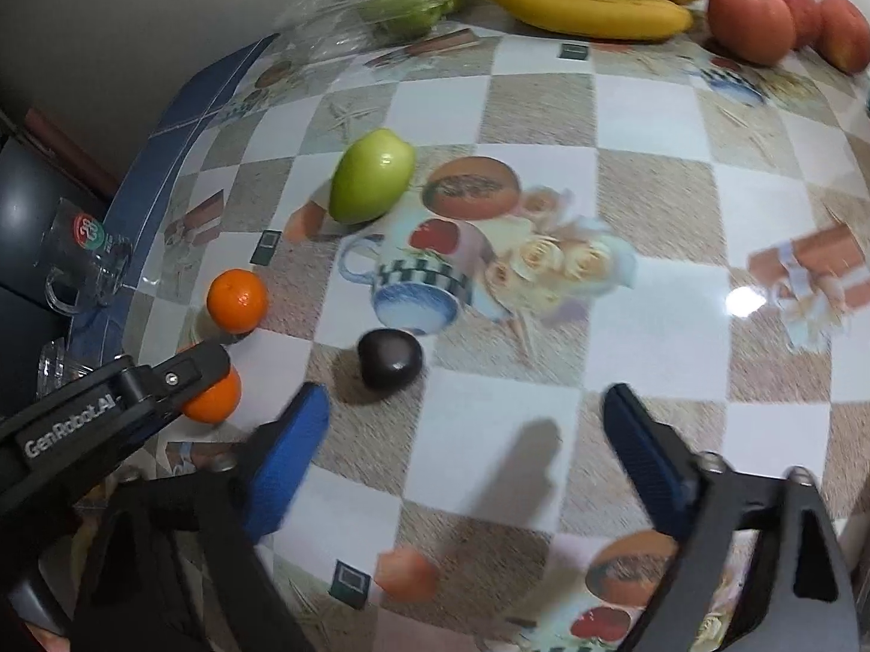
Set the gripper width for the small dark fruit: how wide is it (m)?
0.028
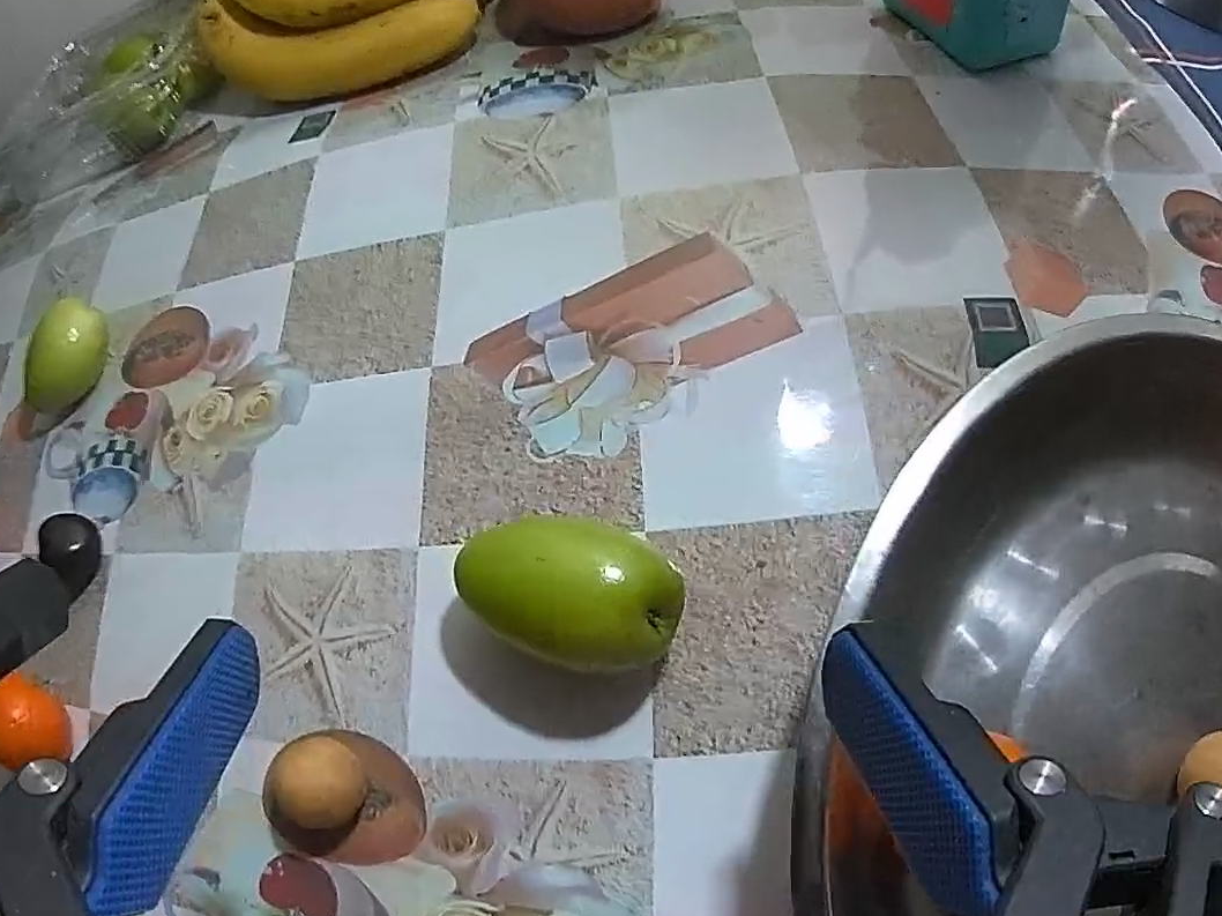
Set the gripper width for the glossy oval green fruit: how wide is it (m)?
0.036
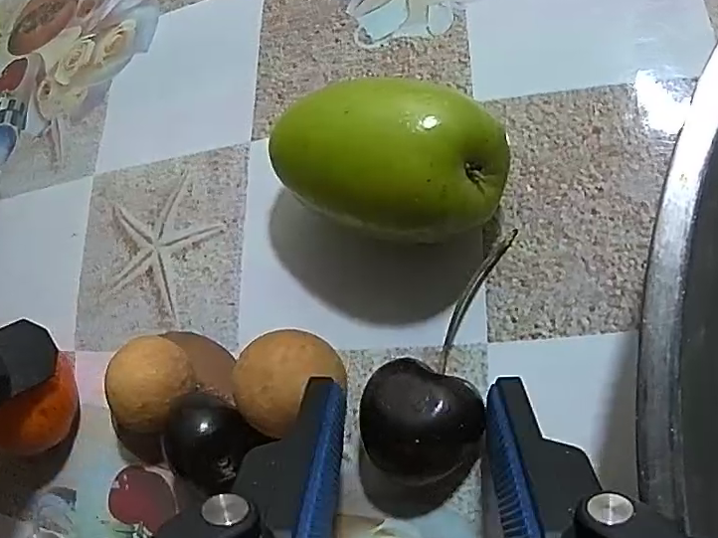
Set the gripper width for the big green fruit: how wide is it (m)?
0.035
